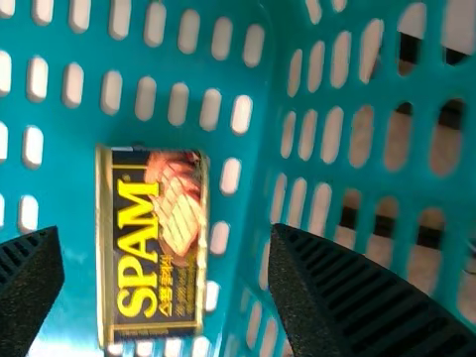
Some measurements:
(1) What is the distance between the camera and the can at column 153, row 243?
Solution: 16.6 cm
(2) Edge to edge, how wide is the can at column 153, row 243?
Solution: 4.6 cm
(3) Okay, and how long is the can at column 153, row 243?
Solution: 8.3 cm
